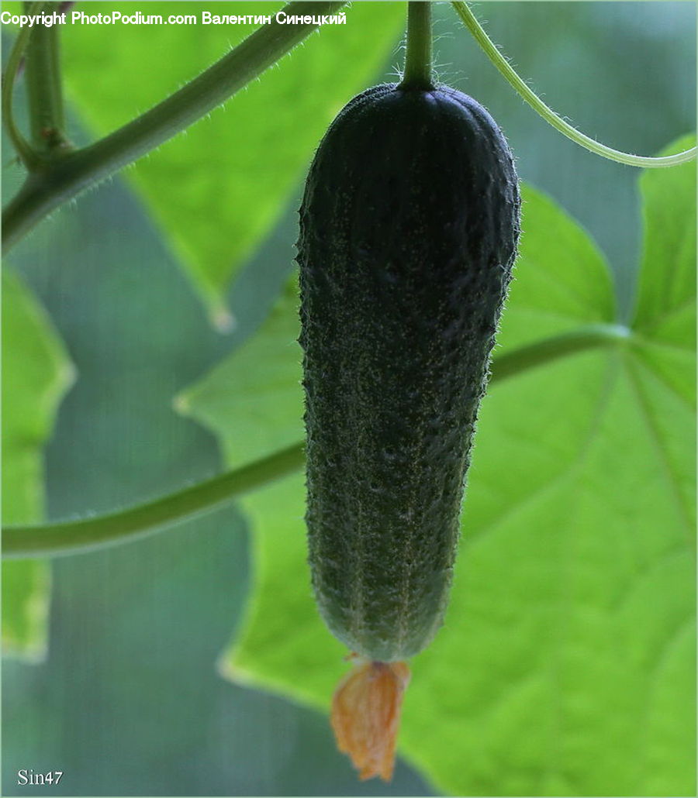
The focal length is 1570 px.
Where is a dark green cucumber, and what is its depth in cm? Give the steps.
Pixel: (398, 348)
Endpoints: (374, 659), (418, 92)
Size in the image = sqrt((418 - 374)^2 + (659 - 92)^2) = 569 px
Actual size ≈ 8.7 cm
Distance = focal length * actual size / size in the image = 1570 * 8.7 / 569 = 24.0 cm
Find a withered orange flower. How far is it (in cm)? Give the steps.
Pixel: (370, 715)
Endpoints: (365, 777), (374, 662)
Size in the image = sqrt((374 - 365)^2 + (777 - 662)^2) = 115 px
Actual size ≈ 2.1 cm
Distance = focal length * actual size / size in the image = 1570 * 2.1 / 115 = 28.7 cm
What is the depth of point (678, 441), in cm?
36.8
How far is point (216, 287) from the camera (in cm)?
37.4
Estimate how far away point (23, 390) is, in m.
0.402
